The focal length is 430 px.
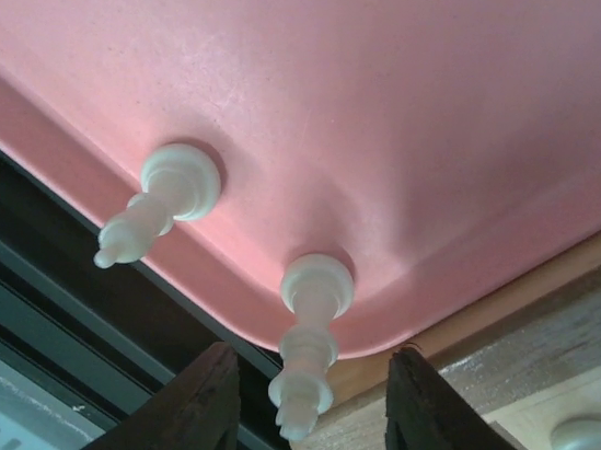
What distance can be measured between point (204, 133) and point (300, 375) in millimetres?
59

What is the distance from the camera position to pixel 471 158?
93 millimetres

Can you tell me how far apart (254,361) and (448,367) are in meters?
0.096

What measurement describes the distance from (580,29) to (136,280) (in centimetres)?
14.9

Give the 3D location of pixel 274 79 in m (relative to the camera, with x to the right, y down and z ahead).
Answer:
(-0.006, -0.032, 0.092)

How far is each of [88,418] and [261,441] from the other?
2.91 inches

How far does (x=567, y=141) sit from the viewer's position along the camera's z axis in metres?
0.087

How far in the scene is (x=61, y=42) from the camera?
97 mm

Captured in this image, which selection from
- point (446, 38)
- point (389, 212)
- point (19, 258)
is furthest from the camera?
point (19, 258)

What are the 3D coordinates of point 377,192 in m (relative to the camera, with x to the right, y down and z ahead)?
(0.018, -0.008, 0.101)

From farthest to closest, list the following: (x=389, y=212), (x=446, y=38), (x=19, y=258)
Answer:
1. (x=19, y=258)
2. (x=389, y=212)
3. (x=446, y=38)

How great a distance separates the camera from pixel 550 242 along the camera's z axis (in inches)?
3.53

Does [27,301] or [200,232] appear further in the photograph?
[27,301]

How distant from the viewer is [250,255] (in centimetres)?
11.8

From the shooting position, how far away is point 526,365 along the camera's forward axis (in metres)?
0.093

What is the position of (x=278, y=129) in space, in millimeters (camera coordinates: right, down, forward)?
(-5, -22, 98)

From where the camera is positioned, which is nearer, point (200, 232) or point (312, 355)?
point (312, 355)

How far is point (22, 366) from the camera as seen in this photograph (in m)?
0.170

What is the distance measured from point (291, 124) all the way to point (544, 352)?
0.074 meters

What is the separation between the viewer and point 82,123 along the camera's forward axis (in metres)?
0.106

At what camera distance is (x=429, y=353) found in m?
0.101

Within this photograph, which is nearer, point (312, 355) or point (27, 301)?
point (312, 355)

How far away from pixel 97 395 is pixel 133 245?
0.122m
